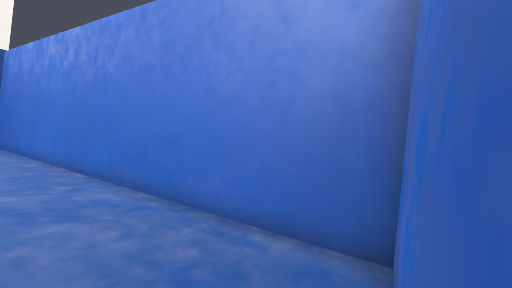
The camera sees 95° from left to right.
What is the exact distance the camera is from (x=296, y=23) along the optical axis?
322 mm

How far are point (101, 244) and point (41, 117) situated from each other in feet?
2.395

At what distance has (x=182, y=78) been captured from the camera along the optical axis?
42.7cm

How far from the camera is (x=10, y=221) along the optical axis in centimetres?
27.2

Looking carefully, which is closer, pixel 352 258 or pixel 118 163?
pixel 352 258

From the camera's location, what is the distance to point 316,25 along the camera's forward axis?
1.010 ft

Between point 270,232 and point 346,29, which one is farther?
point 270,232

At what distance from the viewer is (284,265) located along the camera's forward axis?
0.235m

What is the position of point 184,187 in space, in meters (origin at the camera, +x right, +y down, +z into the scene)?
(-0.125, 0.076, 0.410)

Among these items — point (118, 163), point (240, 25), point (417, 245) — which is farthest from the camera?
point (118, 163)

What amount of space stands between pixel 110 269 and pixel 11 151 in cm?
99.7

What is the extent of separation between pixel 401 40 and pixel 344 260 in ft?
0.824

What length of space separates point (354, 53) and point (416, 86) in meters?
0.118

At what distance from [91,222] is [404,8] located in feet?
1.464

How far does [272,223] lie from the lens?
0.323 meters

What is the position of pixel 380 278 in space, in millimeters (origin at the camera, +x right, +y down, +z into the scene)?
(121, 131, 229)

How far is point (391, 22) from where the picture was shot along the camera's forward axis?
10.43 inches

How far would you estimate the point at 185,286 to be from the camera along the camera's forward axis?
18.6 centimetres

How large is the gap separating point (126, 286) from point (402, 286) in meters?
0.192

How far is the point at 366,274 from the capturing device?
0.234 m

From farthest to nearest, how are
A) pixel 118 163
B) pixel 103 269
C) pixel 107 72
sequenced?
1. pixel 107 72
2. pixel 118 163
3. pixel 103 269

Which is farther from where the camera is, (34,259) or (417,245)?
(34,259)

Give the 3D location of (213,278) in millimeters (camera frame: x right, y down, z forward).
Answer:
(-36, 115, 200)
